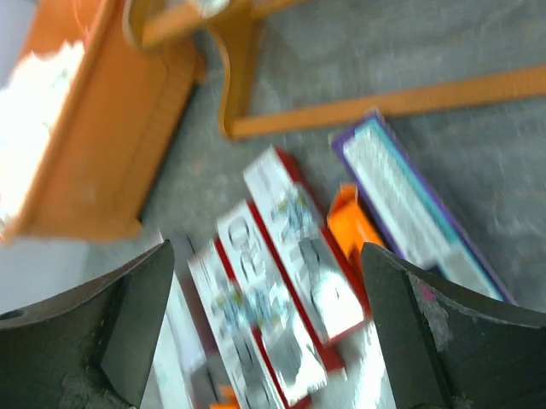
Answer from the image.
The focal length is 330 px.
what is distance of point (150,149) to the camera
[A] 77.5 centimeters
[B] 47.7 centimeters
Answer:
B
What is the depth value of point (156,278)?
[A] 18.4 centimeters
[B] 12.7 centimeters
[C] 8.8 centimeters
[D] 26.7 centimeters
Answer:
B
Please report the distance between the lens and point (194,50).
[A] 97.4 centimeters
[B] 48.8 centimeters
Answer:
B
